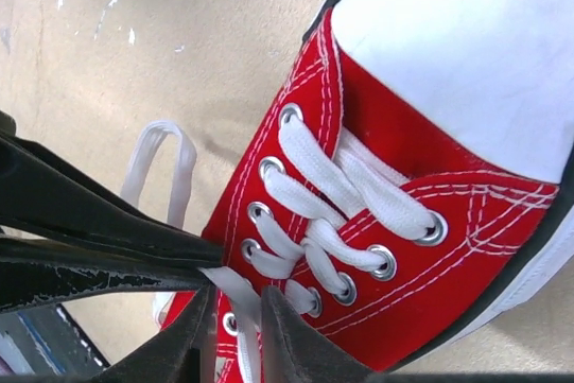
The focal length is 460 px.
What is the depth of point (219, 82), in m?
0.198
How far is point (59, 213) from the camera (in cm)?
11.1
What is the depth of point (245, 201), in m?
0.145
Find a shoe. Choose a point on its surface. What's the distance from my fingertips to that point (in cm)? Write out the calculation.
Where the fingertips would meet: pixel (237, 293), depth ≈ 15.0 cm
Shoe: pixel (473, 100), depth ≈ 9.4 cm
Ahead = object depth - fingertip depth = 9.4 - 15.0 = -5.6 cm
Right of the fingertips ≈ 4.9 cm
Down from the fingertips ≈ -4.5 cm
Distance = sqrt(ahead^2 + right^2 + down^2) = sqrt((-5.6)^2 + 4.9^2 + (-4.5)^2) = 8.7 cm
